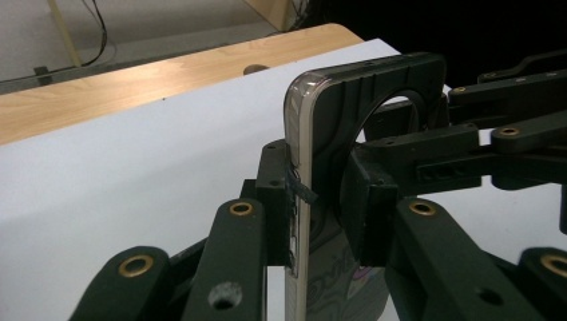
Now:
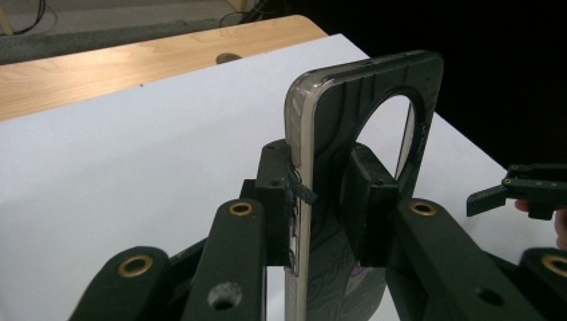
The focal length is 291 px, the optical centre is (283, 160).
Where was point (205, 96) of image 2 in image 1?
[227, 108]
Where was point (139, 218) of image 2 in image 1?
[147, 237]
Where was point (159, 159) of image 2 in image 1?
[174, 174]
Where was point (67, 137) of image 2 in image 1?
[86, 151]
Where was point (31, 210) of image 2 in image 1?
[41, 226]
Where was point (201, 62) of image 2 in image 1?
[228, 74]
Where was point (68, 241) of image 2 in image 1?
[72, 260]
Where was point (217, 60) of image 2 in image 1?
[244, 72]
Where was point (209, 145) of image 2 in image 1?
[228, 158]
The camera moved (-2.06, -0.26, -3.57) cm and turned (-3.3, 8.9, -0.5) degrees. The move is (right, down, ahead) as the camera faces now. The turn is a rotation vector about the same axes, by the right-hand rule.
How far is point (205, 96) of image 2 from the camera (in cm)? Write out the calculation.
Match in image 1: (227, 108)
Lens distortion: small
Without the rotation = (227, 108) rotated by (3.3, -8.9, 0.5) degrees = (178, 87)
Parallax in x = 178 − 205 = -27 px
Pixels from centre = 178 − 283 = -105 px
Depth = (focal length × move right − pixels from centre × move ahead) ÷ parallax = (291 × (-2.06) − (-105) × (-3.57)) ÷ (-27) = (-599.46 − 374.85) ÷ (-27) = -974.31 ÷ (-27) = 36.1 cm
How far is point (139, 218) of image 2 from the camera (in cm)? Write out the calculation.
Match in image 1: (147, 237)
Lens distortion: small
Without the rotation = (147, 237) rotated by (3.3, -8.9, 0.5) degrees = (89, 224)
Parallax in x = 89 − 139 = -50 px
Pixels from centre = 89 − 283 = -194 px
Depth = (focal length × move right − pixels from centre × move ahead) ÷ parallax = (291 × (-2.06) − (-194) × (-3.57)) ÷ (-50) = (-599.46 − 692.58) ÷ (-50) = -1292.04 ÷ (-50) = 25.8 cm
